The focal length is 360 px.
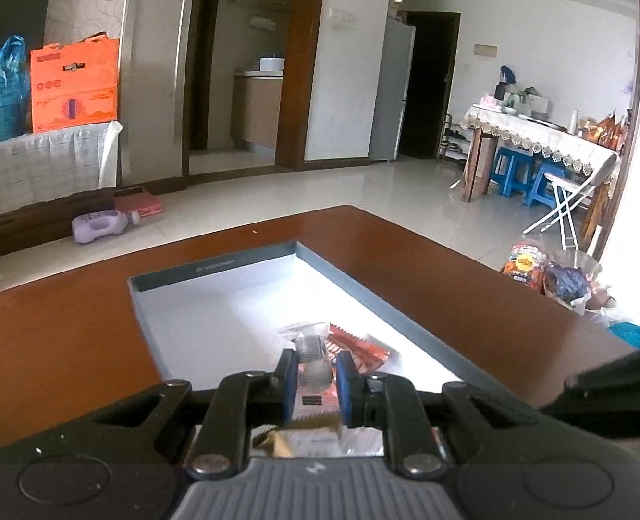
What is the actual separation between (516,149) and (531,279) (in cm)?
280.3

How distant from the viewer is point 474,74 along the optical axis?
3.898 m

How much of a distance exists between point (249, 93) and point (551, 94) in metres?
3.469

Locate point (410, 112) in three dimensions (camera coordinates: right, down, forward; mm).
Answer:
(1225, -2019, 4528)

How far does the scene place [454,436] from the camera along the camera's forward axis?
0.235 ft

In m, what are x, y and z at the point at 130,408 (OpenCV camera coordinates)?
(-0.048, 0.037, 0.077)

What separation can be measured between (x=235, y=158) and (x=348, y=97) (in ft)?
3.687

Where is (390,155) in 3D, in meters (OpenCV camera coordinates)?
(0.742, -1.101, 3.662)

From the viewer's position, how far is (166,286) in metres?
0.289

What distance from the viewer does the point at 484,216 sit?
8.078 feet

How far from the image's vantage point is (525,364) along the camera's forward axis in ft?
0.928

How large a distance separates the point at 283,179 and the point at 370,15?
1727 millimetres

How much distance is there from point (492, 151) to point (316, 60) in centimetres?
170.3

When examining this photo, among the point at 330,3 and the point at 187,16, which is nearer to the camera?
the point at 187,16

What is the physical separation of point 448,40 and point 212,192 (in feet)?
12.598

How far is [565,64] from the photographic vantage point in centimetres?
307.3

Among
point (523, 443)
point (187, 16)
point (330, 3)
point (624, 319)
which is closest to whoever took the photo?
point (523, 443)

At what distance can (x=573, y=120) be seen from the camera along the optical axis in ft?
6.738

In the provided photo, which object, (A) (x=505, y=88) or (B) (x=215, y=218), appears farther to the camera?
(A) (x=505, y=88)

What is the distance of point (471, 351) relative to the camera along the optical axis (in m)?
0.296

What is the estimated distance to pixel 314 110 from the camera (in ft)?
8.791

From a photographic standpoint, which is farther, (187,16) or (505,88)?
(505,88)

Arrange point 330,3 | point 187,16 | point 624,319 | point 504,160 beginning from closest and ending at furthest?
point 624,319 < point 187,16 < point 330,3 < point 504,160
